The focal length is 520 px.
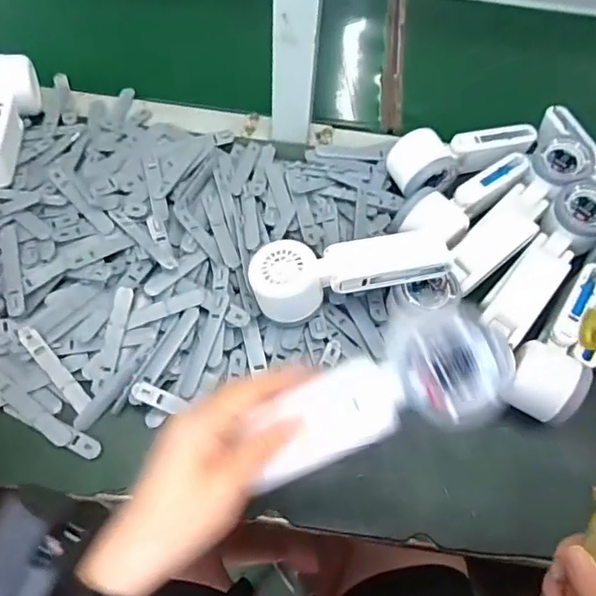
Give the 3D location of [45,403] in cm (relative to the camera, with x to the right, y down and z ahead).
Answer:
(-21.2, 8.9, 41.9)

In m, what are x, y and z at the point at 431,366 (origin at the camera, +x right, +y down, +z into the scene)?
(0.069, 0.036, 0.267)

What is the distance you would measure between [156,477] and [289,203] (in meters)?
0.327

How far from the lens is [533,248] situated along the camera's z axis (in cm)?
51.9

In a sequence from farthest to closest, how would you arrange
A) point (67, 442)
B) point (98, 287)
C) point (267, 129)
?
point (267, 129)
point (98, 287)
point (67, 442)

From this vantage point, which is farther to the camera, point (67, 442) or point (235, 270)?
point (235, 270)

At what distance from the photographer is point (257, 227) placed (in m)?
0.500

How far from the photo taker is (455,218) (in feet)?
1.674

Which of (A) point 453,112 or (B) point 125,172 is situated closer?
(B) point 125,172

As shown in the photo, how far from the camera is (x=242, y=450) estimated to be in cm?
26.3

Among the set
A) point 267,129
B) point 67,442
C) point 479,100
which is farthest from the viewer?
point 479,100

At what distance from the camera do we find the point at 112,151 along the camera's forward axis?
1.820 feet

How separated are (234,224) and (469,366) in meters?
0.294

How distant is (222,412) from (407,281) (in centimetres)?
23.8

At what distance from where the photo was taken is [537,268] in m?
0.495

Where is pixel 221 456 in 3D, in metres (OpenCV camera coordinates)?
(-0.040, 0.083, 0.258)

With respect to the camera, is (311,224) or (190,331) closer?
(190,331)

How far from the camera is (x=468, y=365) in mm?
268

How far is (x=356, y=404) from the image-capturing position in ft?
0.944

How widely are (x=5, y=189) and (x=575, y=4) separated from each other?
0.883 meters

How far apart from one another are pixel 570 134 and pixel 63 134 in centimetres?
55.3

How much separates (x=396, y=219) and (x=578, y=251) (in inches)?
7.08

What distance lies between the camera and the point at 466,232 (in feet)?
1.672
